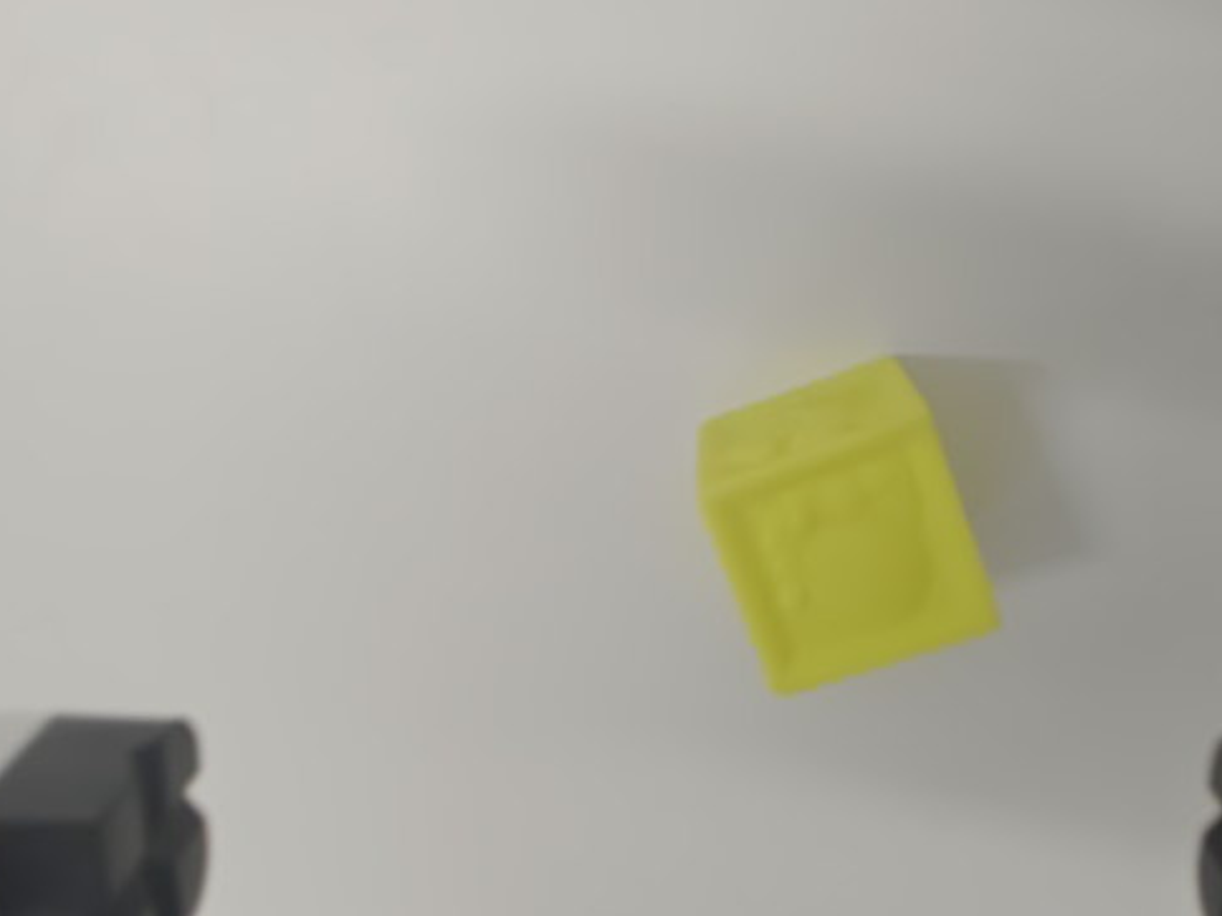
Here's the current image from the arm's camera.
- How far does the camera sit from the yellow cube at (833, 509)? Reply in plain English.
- From where the picture was taken, the yellow cube at (833, 509) is about 28.3 cm away.
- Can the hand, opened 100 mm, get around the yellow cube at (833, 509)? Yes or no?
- Yes
